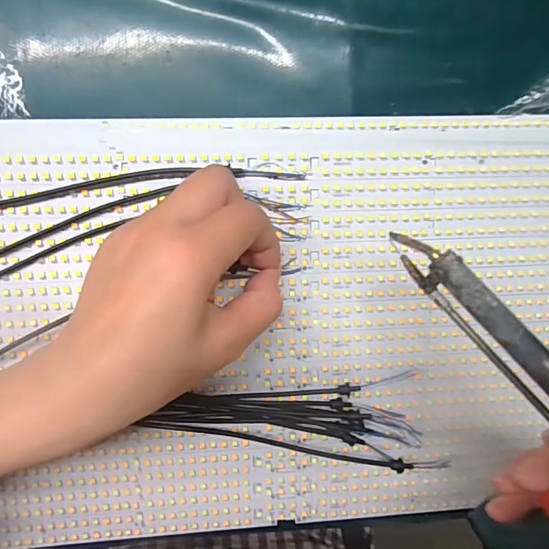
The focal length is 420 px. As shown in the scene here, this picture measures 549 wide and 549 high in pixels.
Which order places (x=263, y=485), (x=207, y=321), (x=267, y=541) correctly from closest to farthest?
1. (x=207, y=321)
2. (x=263, y=485)
3. (x=267, y=541)

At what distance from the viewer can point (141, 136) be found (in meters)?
0.237

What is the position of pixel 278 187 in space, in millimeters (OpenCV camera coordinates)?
(1, -50, 242)

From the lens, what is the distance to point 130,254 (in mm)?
178

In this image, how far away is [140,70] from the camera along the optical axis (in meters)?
0.242

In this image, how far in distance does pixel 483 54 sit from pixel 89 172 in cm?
25.5

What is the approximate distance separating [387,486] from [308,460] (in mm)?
56

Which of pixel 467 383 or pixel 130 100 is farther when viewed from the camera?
pixel 467 383

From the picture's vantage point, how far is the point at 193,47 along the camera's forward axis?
0.242m

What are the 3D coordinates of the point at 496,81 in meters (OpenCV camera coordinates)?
(0.140, -0.124, 0.280)

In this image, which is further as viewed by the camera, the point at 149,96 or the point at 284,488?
the point at 284,488

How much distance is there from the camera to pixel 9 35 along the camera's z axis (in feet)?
0.731

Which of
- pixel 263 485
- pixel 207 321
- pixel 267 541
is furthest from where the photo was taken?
pixel 267 541

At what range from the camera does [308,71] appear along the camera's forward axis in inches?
10.13

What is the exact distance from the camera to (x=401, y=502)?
291mm

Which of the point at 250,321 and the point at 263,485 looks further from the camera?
the point at 263,485

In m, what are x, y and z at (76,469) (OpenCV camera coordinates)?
(-0.120, 0.116, 0.248)

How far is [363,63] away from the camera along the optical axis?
0.860 feet

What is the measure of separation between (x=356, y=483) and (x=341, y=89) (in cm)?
24.9

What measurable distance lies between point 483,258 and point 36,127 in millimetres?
273

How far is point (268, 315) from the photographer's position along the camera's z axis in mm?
214

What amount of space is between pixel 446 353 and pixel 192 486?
0.178 m

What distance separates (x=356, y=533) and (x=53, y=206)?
1.227 feet
